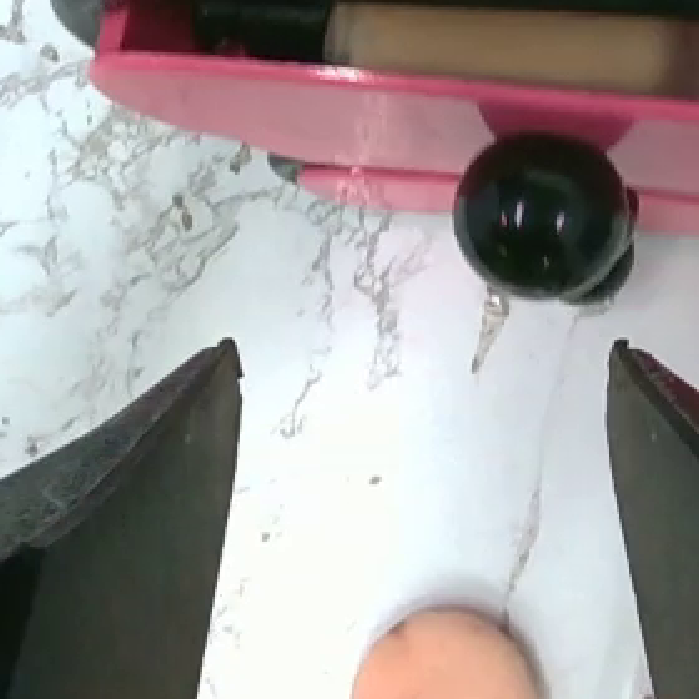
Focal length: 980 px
<question>Panning which way, right or left, would be sensible if you want the black knob centred in the shot?</question>
<answer>Right</answer>
<question>If this photo were printed on thin paper and viewed from the front, which side would the pink drawer at (x=642, y=126) be on, left or right?</question>
<answer>Right</answer>
